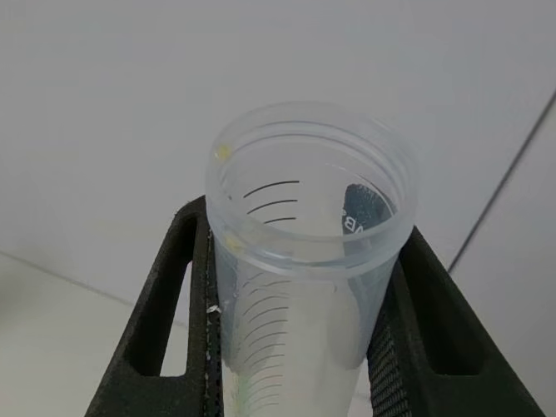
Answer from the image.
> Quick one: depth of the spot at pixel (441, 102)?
Approximately 32.9 centimeters.
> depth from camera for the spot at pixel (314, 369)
Around 14.0 centimeters.
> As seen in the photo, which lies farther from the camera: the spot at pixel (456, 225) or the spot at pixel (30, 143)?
The spot at pixel (30, 143) is further away.
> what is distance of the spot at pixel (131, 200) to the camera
I'd say 43.6 centimeters.
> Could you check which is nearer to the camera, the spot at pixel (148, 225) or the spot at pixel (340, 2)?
It's the spot at pixel (340, 2).
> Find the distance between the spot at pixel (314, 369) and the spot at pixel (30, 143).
roughly 37.6 centimeters
